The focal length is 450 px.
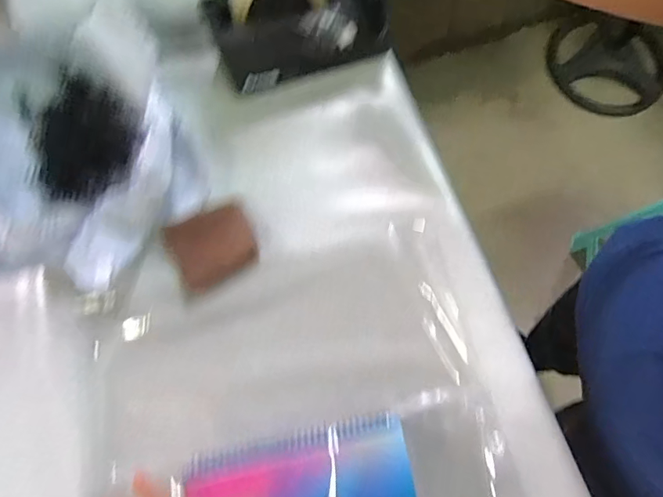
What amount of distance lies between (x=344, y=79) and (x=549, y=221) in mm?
1146

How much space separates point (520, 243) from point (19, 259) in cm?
133.5

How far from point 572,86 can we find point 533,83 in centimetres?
15.0

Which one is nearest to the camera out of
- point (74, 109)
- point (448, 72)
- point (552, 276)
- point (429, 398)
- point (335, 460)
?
point (335, 460)

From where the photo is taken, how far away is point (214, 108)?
54.7 cm

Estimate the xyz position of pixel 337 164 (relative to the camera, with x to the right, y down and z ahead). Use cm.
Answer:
(1.0, -10.1, 54.1)

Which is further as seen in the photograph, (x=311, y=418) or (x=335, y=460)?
(x=311, y=418)

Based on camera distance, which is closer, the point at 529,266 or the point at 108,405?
the point at 108,405

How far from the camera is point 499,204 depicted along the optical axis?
58.40 inches

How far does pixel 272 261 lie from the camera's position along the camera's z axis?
52.3 cm

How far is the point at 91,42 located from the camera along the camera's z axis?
0.562 meters

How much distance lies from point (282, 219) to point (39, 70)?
327 mm

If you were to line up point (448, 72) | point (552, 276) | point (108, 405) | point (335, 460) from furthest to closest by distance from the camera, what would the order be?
point (448, 72) > point (552, 276) > point (108, 405) > point (335, 460)

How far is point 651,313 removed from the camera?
34.7cm

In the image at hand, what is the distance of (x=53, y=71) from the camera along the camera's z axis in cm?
57.2

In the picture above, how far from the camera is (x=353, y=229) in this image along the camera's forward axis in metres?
0.528

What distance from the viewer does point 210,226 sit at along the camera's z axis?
0.527m

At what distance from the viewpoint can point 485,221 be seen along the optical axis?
4.819ft

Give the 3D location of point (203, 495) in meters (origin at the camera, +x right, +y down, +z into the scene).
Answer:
(-0.107, 0.212, 0.403)

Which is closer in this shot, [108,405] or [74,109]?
[108,405]

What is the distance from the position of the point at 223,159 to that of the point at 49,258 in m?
0.200

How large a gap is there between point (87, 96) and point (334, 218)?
32.6 cm

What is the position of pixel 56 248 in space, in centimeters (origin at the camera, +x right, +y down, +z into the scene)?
(-27.9, 0.0, 50.8)
